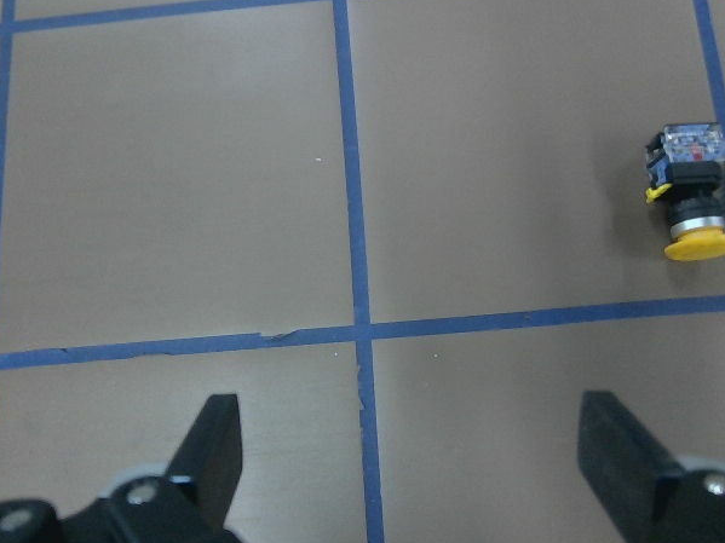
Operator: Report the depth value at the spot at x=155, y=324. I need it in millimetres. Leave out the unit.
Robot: 357
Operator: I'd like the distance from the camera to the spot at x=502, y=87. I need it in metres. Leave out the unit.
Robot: 0.374
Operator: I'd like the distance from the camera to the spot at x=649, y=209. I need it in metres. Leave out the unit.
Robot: 0.355
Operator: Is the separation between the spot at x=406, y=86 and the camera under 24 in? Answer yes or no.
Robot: Yes
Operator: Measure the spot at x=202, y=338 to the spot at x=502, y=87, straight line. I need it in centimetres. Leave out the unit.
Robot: 25.3
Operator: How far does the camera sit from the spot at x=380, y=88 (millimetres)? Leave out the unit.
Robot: 378
